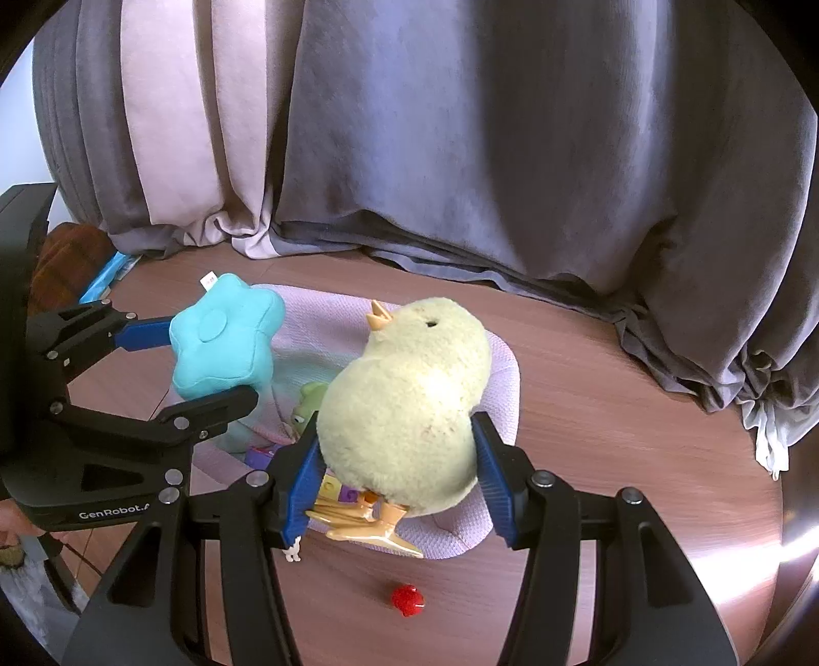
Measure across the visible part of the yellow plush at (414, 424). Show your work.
True size ≈ 4.7 cm
Opposite edges: (319, 412), (471, 432)
Size in pixels = √((471 − 319)² + (432 − 412)²) = 153 px
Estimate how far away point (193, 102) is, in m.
0.248
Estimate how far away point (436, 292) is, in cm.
40.8
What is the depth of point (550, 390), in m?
0.308
